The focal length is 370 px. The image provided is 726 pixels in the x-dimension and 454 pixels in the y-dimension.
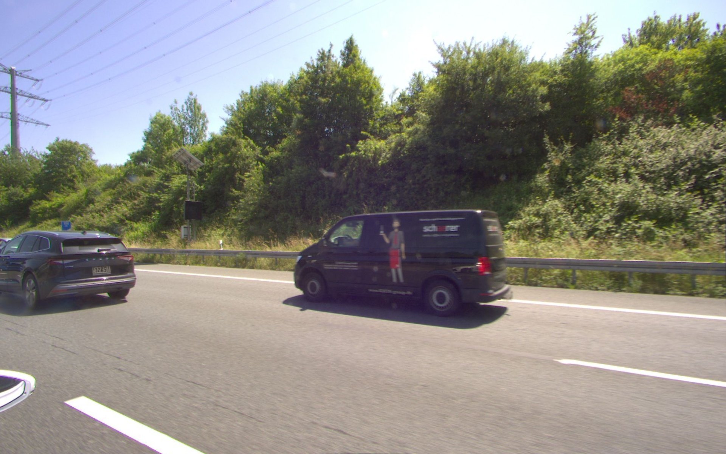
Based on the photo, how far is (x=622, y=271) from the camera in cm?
1022

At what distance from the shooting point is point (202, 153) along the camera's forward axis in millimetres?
31955

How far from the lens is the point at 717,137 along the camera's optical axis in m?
14.2

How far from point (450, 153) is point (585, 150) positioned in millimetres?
6167

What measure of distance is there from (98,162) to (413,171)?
5416 cm

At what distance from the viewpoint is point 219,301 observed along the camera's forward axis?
8605 millimetres

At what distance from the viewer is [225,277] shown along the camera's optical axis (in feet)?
44.2

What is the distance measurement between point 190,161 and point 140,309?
17.7 meters

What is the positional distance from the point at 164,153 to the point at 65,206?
51.3 feet

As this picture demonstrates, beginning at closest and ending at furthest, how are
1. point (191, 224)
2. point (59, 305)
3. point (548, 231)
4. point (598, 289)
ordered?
point (59, 305) < point (598, 289) < point (548, 231) < point (191, 224)

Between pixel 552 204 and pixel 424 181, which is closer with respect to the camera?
pixel 552 204

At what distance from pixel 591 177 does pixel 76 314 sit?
54.8 ft

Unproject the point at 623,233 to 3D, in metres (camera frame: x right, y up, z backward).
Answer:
(8.60, 0.00, -12.27)

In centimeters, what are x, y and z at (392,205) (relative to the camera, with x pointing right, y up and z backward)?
(157, 147, -2006)

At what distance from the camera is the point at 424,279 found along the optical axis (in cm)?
689

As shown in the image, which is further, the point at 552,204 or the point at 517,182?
the point at 517,182

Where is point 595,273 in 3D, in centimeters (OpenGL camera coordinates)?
(681, -111, -1088)

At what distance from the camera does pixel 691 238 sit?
11632 millimetres

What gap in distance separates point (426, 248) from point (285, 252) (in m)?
10.8

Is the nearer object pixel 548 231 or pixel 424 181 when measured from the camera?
pixel 548 231

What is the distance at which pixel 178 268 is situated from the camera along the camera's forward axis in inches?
685

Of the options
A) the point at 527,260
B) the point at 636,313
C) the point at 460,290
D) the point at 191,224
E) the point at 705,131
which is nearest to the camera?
the point at 460,290

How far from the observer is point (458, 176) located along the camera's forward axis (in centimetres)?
2006
